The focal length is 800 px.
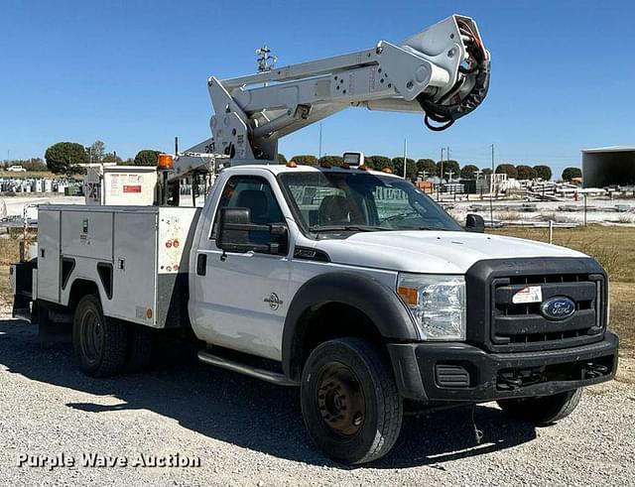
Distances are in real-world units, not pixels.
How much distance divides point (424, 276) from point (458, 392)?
755mm

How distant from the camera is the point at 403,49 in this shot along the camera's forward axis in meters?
7.21

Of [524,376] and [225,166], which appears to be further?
[225,166]

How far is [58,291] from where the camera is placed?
28.1 feet

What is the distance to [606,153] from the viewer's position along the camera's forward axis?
262ft

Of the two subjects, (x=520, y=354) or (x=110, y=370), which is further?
(x=110, y=370)

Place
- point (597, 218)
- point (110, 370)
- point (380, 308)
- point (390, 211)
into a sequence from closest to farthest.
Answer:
1. point (380, 308)
2. point (390, 211)
3. point (110, 370)
4. point (597, 218)

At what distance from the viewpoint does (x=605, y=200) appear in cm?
6169

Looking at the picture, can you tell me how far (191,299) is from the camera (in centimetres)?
696

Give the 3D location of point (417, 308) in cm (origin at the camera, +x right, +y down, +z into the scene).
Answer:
(63, 41, 502)

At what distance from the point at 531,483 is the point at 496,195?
74.6m

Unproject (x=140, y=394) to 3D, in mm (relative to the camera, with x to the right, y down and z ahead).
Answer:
(-1649, 1405, 7426)

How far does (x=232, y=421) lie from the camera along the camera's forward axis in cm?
653

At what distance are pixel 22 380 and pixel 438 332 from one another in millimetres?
4810

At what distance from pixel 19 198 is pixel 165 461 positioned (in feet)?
208

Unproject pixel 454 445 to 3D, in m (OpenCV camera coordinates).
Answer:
(1.03, 1.52, 5.98)

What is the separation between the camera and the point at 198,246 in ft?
22.7

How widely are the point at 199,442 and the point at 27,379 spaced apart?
2956mm

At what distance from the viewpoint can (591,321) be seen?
217 inches

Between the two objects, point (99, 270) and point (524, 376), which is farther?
point (99, 270)

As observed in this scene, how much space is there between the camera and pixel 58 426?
6258 mm

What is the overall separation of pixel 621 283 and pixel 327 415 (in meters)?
11.5

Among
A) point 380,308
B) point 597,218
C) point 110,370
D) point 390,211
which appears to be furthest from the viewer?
point 597,218
